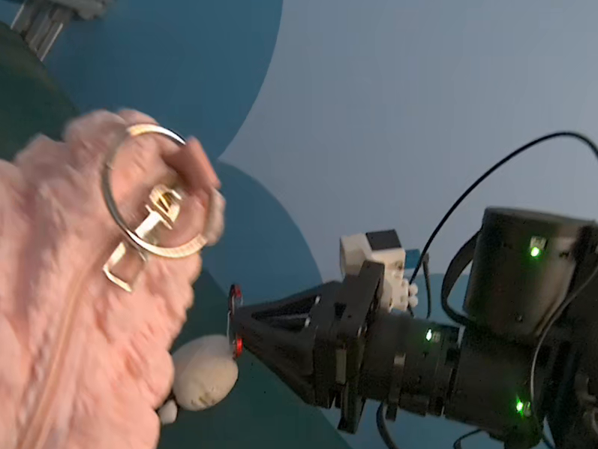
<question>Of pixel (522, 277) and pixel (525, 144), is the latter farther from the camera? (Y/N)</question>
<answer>Y</answer>
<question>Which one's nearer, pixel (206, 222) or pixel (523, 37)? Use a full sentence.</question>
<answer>Comparing how far pixel (206, 222) and pixel (523, 37) are from the camera, the nearer is pixel (206, 222).</answer>
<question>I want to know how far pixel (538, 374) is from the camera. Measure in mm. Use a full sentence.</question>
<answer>Measured from the camera, pixel (538, 374) is 269 millimeters away.</answer>
